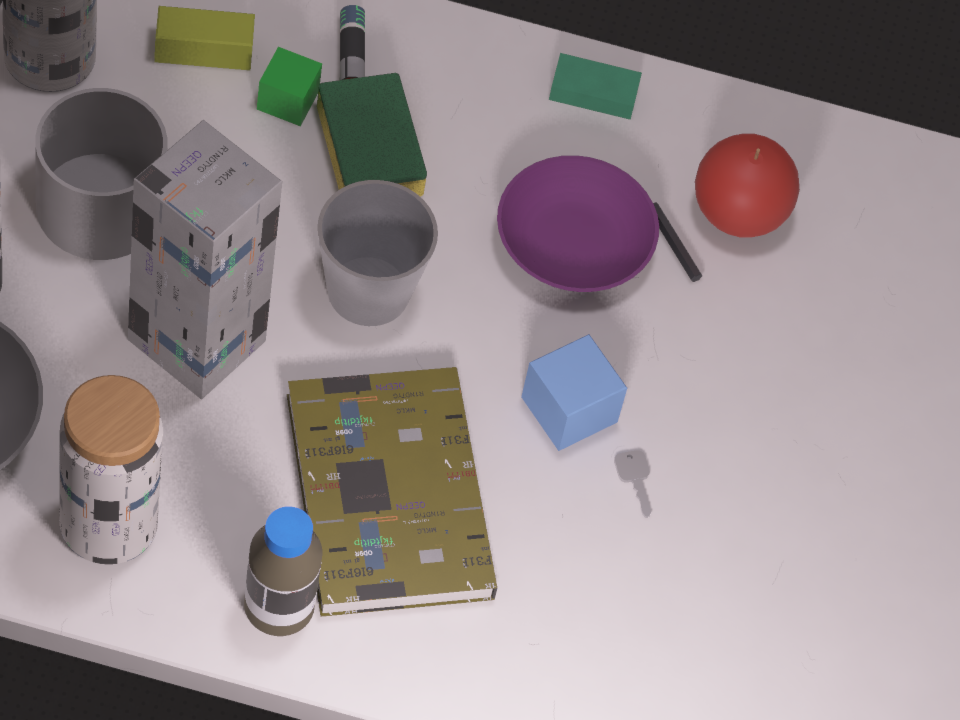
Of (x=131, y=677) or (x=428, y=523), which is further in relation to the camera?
(x=131, y=677)

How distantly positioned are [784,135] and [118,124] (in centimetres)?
48.8

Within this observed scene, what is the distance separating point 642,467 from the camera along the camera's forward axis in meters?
2.293

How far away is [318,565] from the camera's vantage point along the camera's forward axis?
2.145 metres

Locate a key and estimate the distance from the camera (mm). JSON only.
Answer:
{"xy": [634, 475], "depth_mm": 2289}

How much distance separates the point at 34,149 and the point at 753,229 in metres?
0.511

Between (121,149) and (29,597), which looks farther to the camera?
(121,149)

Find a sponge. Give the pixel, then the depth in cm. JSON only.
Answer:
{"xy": [371, 132], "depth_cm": 238.2}

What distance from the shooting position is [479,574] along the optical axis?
7.281ft

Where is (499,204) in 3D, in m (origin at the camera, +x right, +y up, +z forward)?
(0.014, 0.110, 2.366)

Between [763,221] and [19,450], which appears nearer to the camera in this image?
[19,450]

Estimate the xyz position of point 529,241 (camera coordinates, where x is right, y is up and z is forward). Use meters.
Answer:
(0.035, 0.084, 2.377)

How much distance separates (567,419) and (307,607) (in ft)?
0.732

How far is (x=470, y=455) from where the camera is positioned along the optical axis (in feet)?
7.433

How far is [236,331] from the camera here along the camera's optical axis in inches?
88.80

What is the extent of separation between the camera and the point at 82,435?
6.870 ft

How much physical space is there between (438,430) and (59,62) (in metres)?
0.385

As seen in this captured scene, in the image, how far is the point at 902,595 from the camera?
2267 mm

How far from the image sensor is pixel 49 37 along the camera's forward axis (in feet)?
7.690
